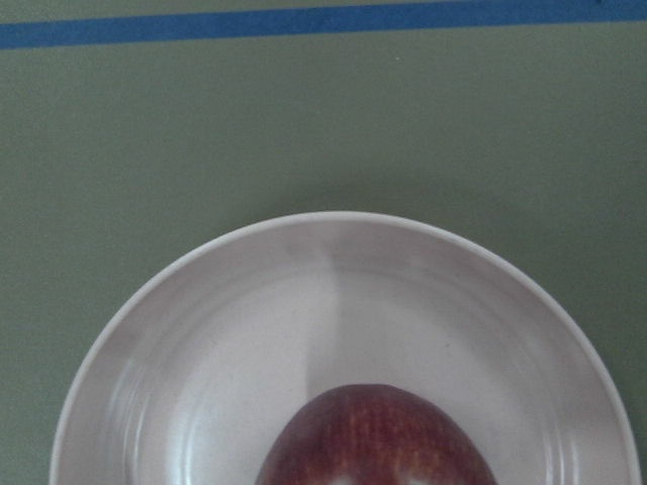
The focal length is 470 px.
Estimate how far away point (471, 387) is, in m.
0.175
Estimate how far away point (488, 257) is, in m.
0.154
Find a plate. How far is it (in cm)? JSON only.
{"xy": [293, 307], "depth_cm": 17.8}
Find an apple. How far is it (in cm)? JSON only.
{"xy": [360, 433], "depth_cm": 12.2}
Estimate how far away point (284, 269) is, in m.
0.173
